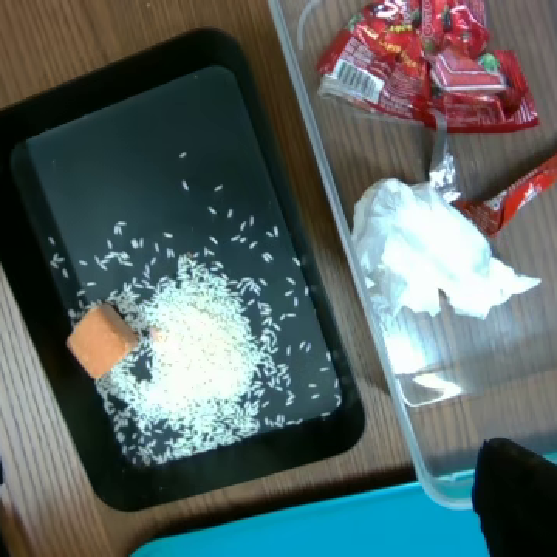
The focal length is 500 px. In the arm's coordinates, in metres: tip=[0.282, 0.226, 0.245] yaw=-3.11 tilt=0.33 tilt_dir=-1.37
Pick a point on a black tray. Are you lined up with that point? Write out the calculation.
Black tray: at (70, 172)
Spot straight below the gripper: (259, 283)
Offset right in the picture: about -0.129 m
Offset up in the picture: about 0.073 m
Picture right, in the arm's axes = (cos(yaw), sin(yaw)) = (cos(-3.11), sin(-3.11)) = (-1.000, -0.032)
Picture up, in the arm's axes = (-sin(yaw), cos(yaw)) = (0.032, -1.000)
Move = offset right * picture right + offset up * picture up = -0.129 * (-1.000, -0.032) + 0.073 * (0.032, -1.000) = (0.131, -0.069) m
New position = tip + move = (0.282, 0.226) + (0.131, -0.069) = (0.413, 0.157) m
Length of the move = sqrt(0.131^2 + (-0.069)^2) = 0.148 m
Lined up (within 0.02 m)? 0.148 >= 0.02, so no
